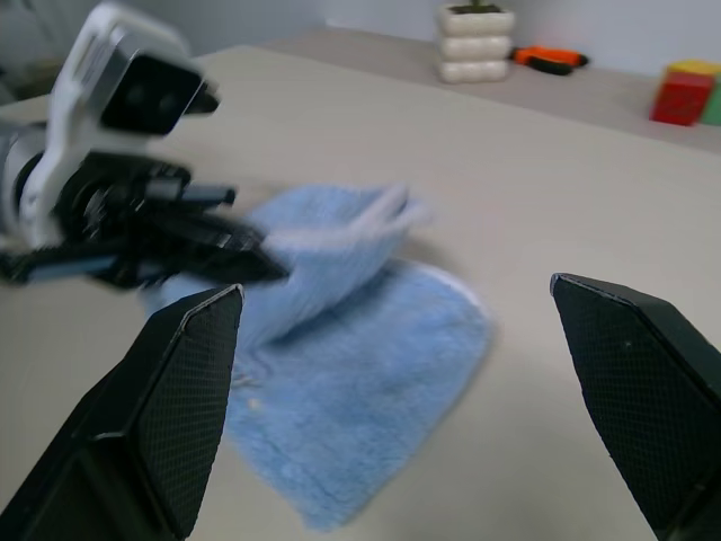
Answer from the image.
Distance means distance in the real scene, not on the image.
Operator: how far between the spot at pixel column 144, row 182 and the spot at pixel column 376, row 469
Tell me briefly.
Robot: 15.6 cm or so.
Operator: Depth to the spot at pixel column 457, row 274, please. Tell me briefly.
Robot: 27.3 cm.
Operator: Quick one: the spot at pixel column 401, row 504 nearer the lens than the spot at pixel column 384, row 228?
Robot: Yes
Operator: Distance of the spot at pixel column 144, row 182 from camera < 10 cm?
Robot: No
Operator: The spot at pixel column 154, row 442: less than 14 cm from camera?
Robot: Yes
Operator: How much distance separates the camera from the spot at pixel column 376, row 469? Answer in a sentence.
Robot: The depth is 18.0 cm.
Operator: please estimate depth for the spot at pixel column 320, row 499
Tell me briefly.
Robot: Roughly 17.7 cm.
